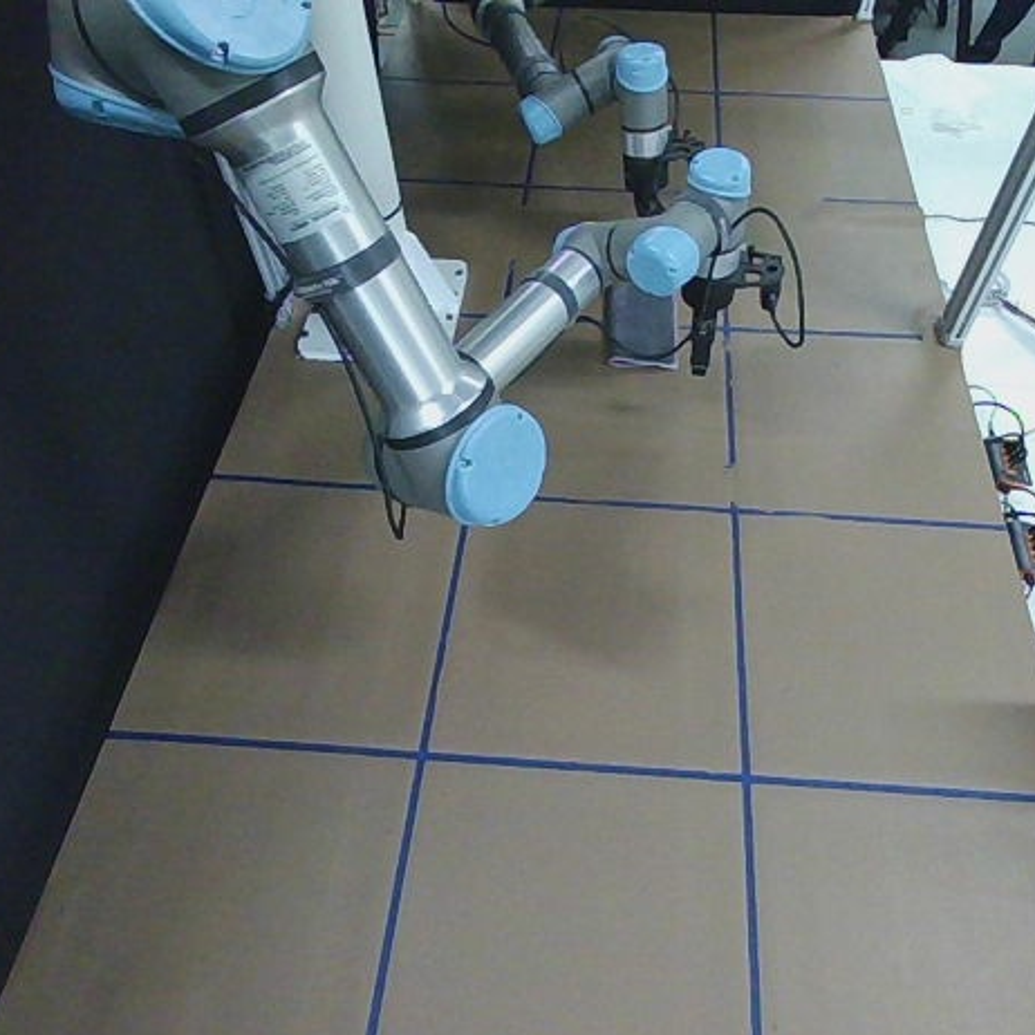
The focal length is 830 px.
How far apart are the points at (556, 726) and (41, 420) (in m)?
0.725
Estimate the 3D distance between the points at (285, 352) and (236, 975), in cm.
95.8
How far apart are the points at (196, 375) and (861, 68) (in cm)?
168.6
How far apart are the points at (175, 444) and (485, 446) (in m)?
0.843
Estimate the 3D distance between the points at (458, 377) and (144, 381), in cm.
72.8
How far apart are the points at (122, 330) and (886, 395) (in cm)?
116.9
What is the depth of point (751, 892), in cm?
93.5
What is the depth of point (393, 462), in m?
0.819
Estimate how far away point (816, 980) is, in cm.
88.4
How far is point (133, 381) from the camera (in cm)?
119.1
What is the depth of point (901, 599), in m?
1.152
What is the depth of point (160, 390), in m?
1.278
